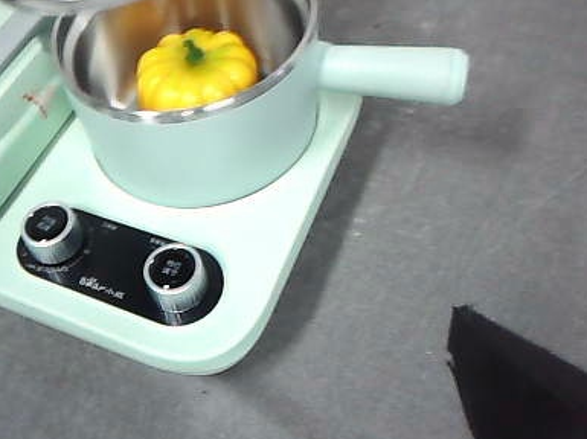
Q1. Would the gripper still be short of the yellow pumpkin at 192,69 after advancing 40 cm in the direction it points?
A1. No

